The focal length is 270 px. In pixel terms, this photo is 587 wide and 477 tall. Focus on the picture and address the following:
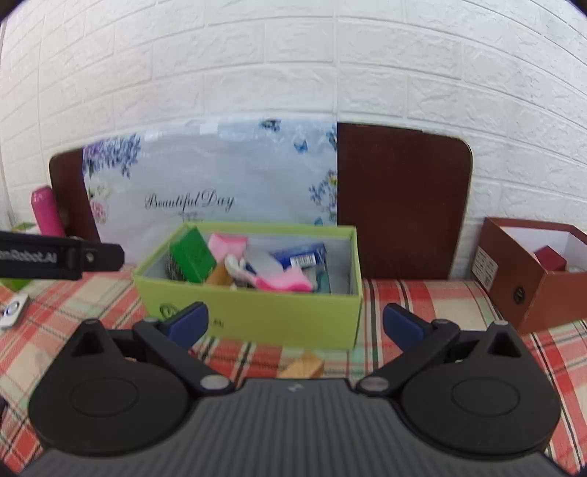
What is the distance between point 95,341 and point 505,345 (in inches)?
5.34

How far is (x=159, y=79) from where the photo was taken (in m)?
0.36

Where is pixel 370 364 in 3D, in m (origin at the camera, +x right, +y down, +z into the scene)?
(0.089, 0.147, 0.283)

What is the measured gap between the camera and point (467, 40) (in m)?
0.27

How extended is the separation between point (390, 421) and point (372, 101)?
0.39 meters

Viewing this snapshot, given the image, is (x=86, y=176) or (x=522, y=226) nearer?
(x=522, y=226)

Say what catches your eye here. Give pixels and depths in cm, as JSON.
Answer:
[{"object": "tan wooden block", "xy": [303, 365], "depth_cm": 25.7}]

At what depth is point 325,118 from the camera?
14.25 inches

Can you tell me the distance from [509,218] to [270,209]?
0.42m

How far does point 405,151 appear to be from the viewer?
34.9cm

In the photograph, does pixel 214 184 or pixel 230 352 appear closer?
pixel 230 352

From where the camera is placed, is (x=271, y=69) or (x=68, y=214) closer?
(x=271, y=69)

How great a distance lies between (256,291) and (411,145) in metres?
0.28

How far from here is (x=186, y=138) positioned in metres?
0.37

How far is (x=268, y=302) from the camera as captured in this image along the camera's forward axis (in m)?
0.27

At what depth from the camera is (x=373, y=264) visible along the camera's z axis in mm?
427

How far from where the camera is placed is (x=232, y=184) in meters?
0.40

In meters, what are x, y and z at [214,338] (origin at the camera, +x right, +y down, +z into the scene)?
(-0.102, 0.129, 0.323)
